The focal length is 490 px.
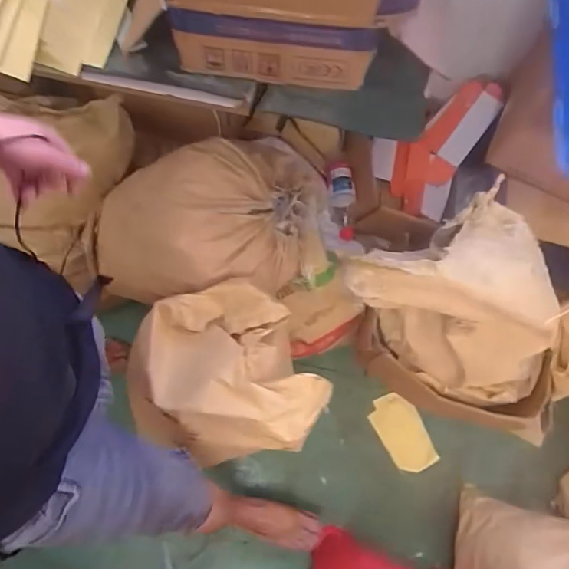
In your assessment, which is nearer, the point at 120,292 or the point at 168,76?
the point at 168,76

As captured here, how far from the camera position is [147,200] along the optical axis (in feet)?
3.14

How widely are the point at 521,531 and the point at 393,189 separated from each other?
870 millimetres

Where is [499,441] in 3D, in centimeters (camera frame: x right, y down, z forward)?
(61.9, 45.1, 140.0)

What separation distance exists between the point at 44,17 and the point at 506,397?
1.15 meters

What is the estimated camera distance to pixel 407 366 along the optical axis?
43.44 inches

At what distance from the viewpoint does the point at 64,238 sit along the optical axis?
1148 mm

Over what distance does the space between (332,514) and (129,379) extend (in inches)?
26.49

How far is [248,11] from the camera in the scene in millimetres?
639

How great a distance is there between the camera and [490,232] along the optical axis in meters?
0.85

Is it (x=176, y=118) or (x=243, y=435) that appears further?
(x=176, y=118)

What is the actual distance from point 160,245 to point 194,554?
0.83 metres

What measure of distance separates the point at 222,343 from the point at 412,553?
0.81 m

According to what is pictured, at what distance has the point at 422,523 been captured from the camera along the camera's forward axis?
1277mm

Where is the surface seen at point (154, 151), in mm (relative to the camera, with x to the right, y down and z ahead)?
(-315, -323, 1179)

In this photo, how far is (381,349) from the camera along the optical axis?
1.12 meters

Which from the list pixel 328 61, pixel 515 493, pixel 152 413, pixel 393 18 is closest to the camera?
pixel 393 18

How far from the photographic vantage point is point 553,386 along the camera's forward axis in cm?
112.2

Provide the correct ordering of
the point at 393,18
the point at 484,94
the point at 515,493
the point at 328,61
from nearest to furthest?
1. the point at 393,18
2. the point at 328,61
3. the point at 484,94
4. the point at 515,493

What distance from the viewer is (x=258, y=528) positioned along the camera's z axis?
1.18 metres

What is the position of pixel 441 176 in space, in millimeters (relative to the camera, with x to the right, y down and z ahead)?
(395, -272, 1225)

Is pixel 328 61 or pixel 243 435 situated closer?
pixel 328 61

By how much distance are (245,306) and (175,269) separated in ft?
0.54
